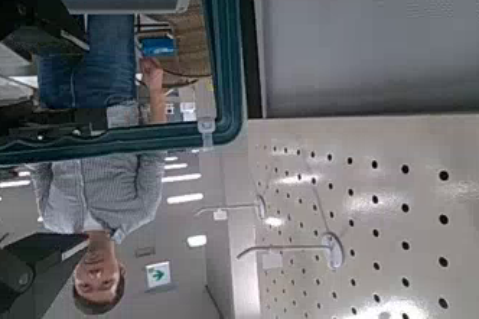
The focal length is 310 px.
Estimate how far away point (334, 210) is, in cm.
30.9
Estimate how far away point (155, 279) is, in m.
3.094
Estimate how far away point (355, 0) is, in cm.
29.4
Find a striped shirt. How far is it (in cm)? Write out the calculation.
Location: (106, 186)
Endpoints: (39, 208), (160, 192)
Size in pixels = √((160 - 39)² + (208 - 192)²) = 122 px
True size ≈ 47.0 cm
Distance from the camera = focal length × true size / size in pixels = 310 × 47.0 / 122 = 119.4 cm
